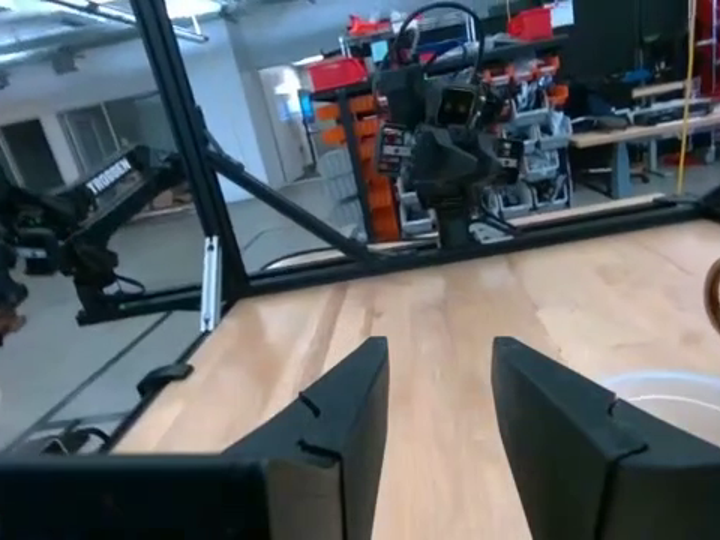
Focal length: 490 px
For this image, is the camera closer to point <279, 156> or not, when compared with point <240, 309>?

No.

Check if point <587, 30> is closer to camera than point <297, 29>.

Yes.

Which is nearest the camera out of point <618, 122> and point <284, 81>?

Point <618, 122>.

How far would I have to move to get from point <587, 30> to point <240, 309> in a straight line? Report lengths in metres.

3.63 m.

